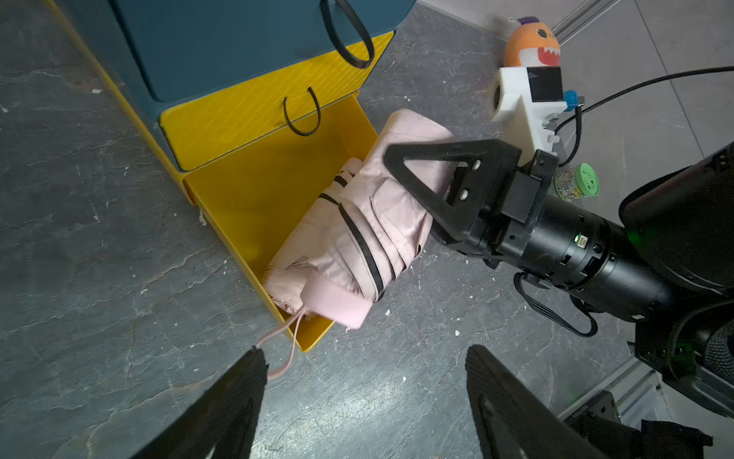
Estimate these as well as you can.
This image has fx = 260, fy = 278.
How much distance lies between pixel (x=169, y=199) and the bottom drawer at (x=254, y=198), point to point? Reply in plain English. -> Around 7.3 cm, point to point.
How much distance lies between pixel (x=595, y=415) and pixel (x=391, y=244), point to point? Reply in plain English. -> Around 51.4 cm, point to point.
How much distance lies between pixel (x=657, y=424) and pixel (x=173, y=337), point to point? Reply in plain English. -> Around 57.5 cm, point to point.
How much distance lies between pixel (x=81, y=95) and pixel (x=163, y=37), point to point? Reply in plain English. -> Around 23.0 cm, point to point.
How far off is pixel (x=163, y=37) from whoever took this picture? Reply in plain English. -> Estimated at 9.2 cm.
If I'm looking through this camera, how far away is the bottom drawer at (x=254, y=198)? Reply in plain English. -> The depth is 27.0 cm.
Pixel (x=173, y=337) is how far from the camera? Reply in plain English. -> Depth: 21.8 cm.
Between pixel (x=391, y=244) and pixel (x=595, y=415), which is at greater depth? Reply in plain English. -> Pixel (x=595, y=415) is deeper.
